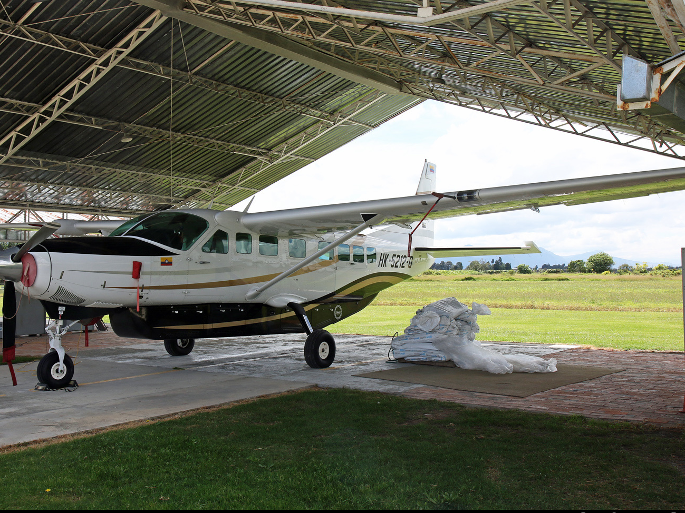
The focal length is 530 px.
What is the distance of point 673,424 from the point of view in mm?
5899

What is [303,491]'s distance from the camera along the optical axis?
159 inches

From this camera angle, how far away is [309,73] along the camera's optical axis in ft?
59.8

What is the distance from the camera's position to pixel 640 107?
13.8ft

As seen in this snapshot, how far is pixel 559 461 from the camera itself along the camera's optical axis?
4.70 meters

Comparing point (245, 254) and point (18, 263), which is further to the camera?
point (245, 254)

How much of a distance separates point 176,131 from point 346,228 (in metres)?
10.7

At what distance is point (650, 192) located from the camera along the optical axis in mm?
8300

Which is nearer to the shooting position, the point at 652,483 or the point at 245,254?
the point at 652,483

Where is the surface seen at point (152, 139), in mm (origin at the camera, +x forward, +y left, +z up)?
(19070, 6912, 4240)

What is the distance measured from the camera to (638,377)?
29.6 feet

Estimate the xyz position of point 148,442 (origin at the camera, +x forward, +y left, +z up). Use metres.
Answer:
(5.33, 1.96, -1.88)

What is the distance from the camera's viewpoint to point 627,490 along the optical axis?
4033 millimetres

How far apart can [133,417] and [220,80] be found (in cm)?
1310

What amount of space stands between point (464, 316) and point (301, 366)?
3424 millimetres

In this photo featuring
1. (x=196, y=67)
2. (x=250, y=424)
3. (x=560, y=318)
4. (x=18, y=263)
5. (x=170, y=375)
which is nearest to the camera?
(x=250, y=424)

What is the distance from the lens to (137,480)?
4305mm

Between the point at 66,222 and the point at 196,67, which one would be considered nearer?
the point at 66,222

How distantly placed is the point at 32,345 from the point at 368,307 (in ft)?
80.1

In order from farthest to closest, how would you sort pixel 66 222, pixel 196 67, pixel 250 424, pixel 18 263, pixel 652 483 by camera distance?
pixel 196 67
pixel 66 222
pixel 18 263
pixel 250 424
pixel 652 483

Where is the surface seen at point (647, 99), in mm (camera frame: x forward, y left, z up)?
(4122, -2381, 1224)

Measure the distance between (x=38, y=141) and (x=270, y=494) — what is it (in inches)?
694

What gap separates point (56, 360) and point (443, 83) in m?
10.5
